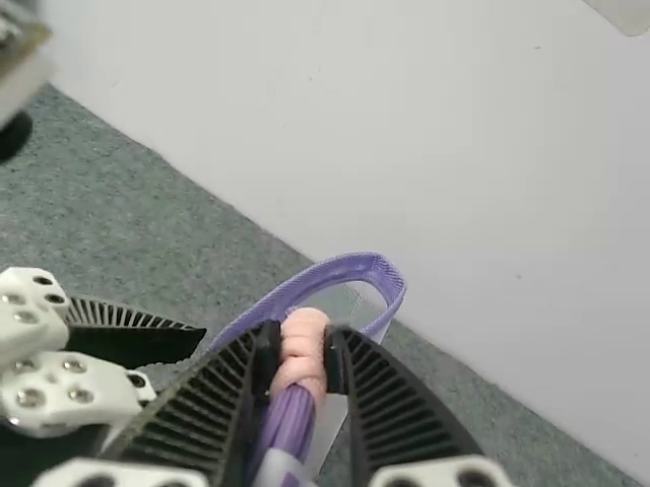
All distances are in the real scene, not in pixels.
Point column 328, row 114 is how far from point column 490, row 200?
They're about 6.6 inches apart.
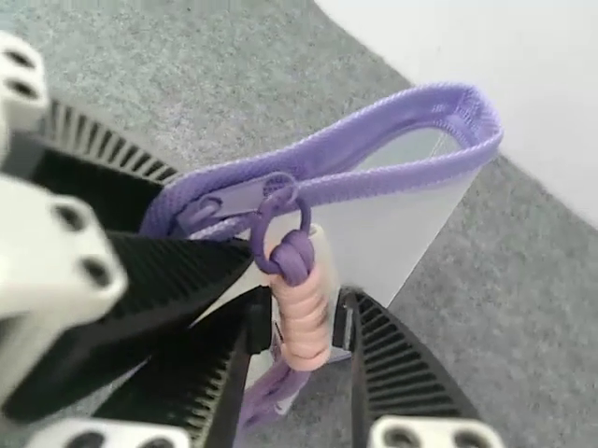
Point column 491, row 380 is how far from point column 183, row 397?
They're about 11.7 inches apart.
